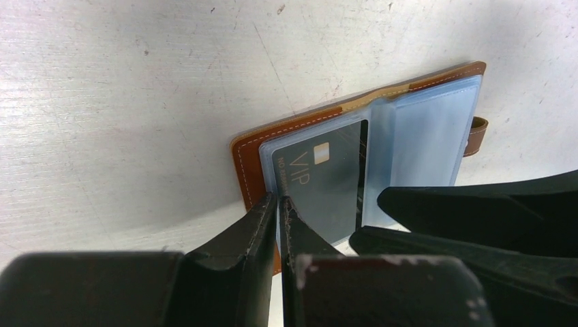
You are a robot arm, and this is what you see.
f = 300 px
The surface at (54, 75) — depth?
9.3 centimetres

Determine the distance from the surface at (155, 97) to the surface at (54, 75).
3.1 centimetres

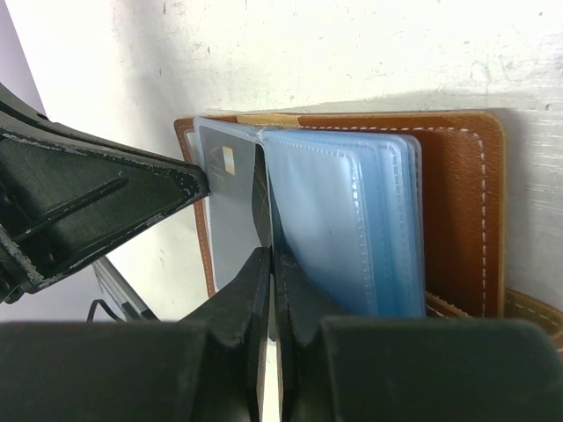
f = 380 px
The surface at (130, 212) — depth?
17.2 centimetres

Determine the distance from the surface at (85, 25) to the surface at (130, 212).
17.6 centimetres

